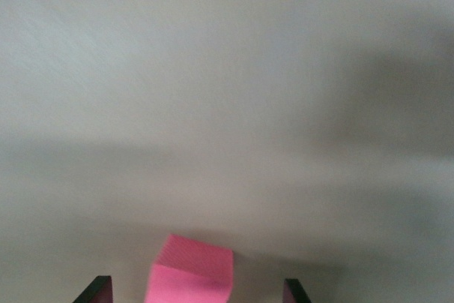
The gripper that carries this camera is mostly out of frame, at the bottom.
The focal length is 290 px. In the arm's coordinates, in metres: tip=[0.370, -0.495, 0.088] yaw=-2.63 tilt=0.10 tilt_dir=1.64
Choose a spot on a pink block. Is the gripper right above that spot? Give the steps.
Pink block: at (189, 286)
Going straight down, the gripper lands at: (210, 231)
Offset right in the image ≈ -0.012 m
Offset up in the image ≈ -0.021 m
Image right, in the arm's axes = (cos(yaw), sin(yaw)) = (cos(-2.63), sin(-2.63)) = (-0.872, -0.490)
Image up, in the arm's axes = (-sin(yaw), cos(yaw)) = (0.490, -0.872)
Move = offset right × image right + offset up × image up = -0.012 × (-0.872, -0.490) + (-0.021) × (0.490, -0.872) = (0.000, 0.024) m
Target = tip + move = (0.370, -0.495) + (0.000, 0.024) = (0.370, -0.471) m
Distance to move = √(0.000² + 0.024²) = 0.024 m
Lined up (within 0.02 m)? 0.024 ≥ 0.02, so no
